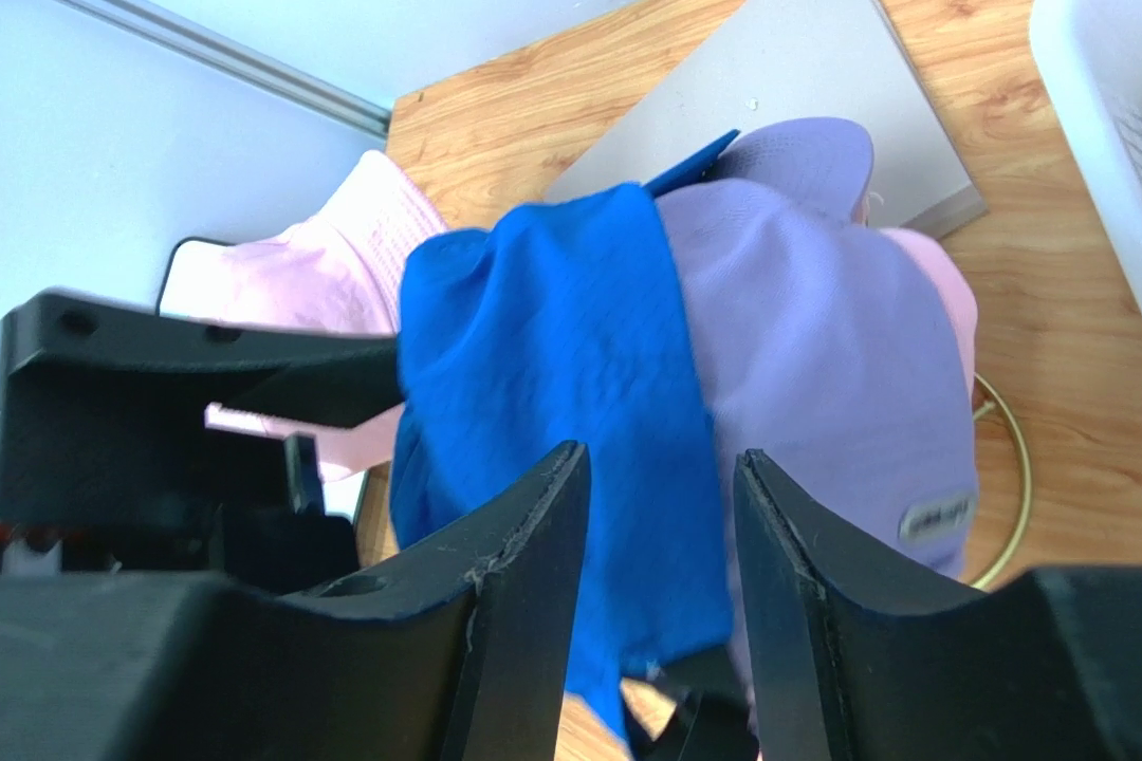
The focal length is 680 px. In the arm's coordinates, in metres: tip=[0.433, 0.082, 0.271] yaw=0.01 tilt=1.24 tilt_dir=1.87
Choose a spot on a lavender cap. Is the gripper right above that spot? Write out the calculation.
Lavender cap: pixel (832, 333)
Spot straight below the gripper: (695, 462)
Error right in the image ≈ 0.022 m
Error up in the image ≈ 0.034 m
Image right, in the arm's axes = (cos(yaw), sin(yaw)) = (cos(0.01), sin(0.01)) = (1.000, 0.010)
Image up, in the arm's axes = (-sin(yaw), cos(yaw)) = (-0.010, 1.000)
Move = error right · image right + error up · image up = 0.022 · (1.000, 0.010) + 0.034 · (-0.010, 1.000) = (0.022, 0.034) m
Target = tip + move = (0.433, 0.082) + (0.022, 0.034) = (0.455, 0.116) m
Length of the move = √(0.022² + 0.034²) = 0.040 m
Lined up (within 0.02 m)? 0.040 ≥ 0.02, so no
